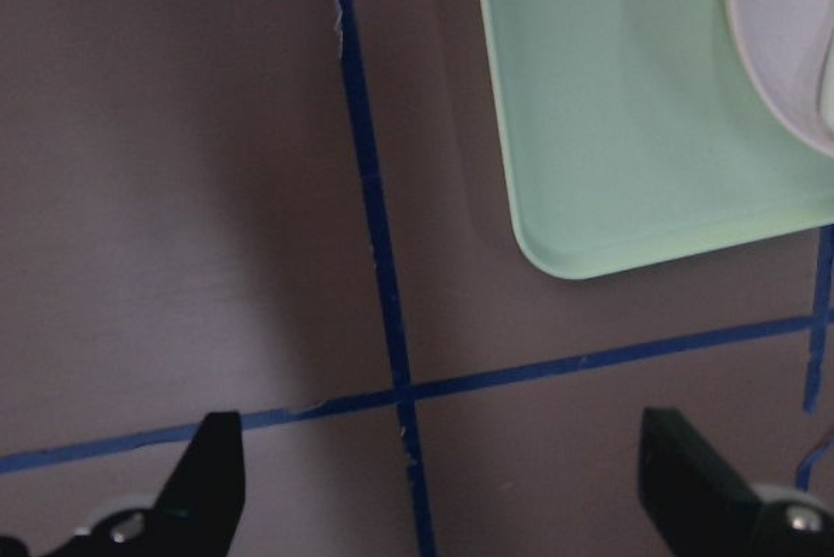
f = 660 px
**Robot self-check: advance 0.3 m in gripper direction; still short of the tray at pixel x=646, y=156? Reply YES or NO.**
NO

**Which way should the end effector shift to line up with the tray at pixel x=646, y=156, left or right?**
right

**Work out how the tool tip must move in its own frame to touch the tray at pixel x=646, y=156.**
0.108 m right, then 0.054 m up, then 0.181 m forward

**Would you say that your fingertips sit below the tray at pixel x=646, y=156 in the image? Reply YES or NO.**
YES

